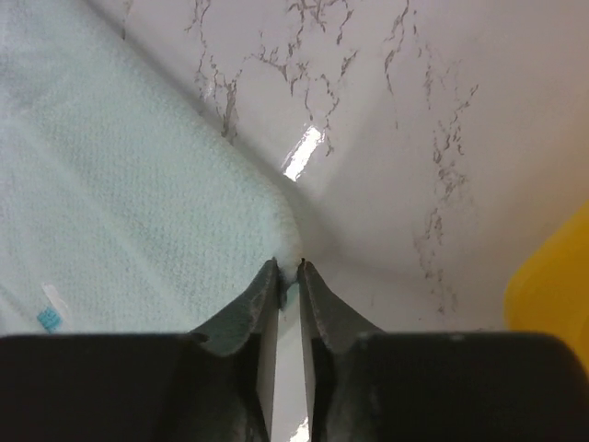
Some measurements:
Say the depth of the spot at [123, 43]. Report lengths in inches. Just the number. 7.0
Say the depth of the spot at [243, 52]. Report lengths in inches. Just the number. 6.1
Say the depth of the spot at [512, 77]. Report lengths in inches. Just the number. 4.6
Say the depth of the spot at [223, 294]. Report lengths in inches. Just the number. 6.9
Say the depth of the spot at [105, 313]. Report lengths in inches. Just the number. 8.4
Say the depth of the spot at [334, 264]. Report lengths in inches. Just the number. 6.0
